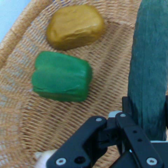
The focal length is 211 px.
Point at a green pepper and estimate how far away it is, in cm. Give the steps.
Location: (61, 81)
Endpoints: (34, 71), (89, 84)
Apparent span = √((89 - 34)² + (84 - 71)²) = 57 px
Physical span ≈ 8.0 cm
Distance = focal length × physical span / apparent span = 211 × 8.0 / 57 = 29.6 cm
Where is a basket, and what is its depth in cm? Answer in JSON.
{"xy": [105, 105], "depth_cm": 33.5}
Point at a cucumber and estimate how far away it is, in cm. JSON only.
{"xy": [150, 67], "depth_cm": 17.0}
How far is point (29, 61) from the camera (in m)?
0.36
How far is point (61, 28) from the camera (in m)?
0.34
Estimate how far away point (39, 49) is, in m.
0.36
